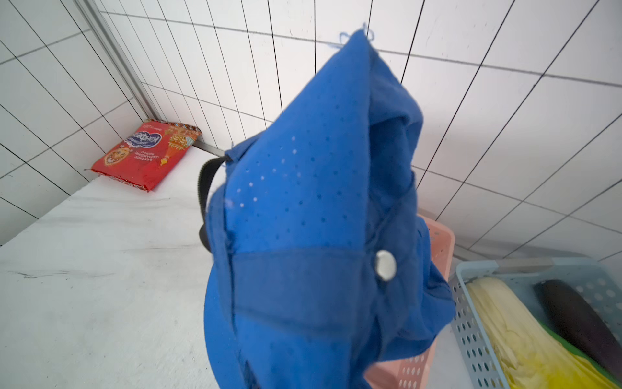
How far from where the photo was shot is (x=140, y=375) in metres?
0.34

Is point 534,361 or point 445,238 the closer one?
point 534,361

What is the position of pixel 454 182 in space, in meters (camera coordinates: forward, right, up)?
(0.360, 0.254, 0.020)

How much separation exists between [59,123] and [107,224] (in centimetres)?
28.6

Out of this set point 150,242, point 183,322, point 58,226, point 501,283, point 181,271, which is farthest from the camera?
point 58,226

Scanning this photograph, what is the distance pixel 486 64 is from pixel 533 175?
16.2cm

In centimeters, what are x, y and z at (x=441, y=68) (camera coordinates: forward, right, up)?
(26.9, 17.3, 14.5)

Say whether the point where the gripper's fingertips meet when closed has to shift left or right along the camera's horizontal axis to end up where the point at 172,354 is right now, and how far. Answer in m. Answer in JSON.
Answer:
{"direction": "left", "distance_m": 0.213}

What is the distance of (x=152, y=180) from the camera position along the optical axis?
0.56 meters

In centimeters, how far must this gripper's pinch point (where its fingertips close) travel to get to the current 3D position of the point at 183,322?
38.9

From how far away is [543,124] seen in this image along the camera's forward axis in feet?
0.83

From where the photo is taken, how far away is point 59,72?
52.5 cm

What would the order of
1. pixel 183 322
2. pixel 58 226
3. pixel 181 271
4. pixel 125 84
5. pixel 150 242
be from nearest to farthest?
pixel 183 322, pixel 181 271, pixel 150 242, pixel 58 226, pixel 125 84

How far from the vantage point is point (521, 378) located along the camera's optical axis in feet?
0.84

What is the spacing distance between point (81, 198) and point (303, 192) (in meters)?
0.77

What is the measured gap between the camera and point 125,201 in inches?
21.86

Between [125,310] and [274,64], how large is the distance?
49.8cm

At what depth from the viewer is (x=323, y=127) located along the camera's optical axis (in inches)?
2.41

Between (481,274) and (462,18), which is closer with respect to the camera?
(462,18)

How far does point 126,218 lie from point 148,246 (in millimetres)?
112

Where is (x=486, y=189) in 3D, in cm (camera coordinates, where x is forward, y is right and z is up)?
(33.9, 28.8, 0.8)

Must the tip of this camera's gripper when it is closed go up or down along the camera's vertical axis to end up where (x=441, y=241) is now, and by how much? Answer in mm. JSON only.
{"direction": "down", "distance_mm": 25}

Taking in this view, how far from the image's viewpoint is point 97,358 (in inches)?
14.13

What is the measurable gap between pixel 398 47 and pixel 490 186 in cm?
23.9

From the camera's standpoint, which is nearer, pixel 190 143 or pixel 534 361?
pixel 534 361

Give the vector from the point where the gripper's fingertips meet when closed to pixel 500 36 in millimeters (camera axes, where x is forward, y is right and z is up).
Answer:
(131, 206, 204)

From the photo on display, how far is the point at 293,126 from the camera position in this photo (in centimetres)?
6.6
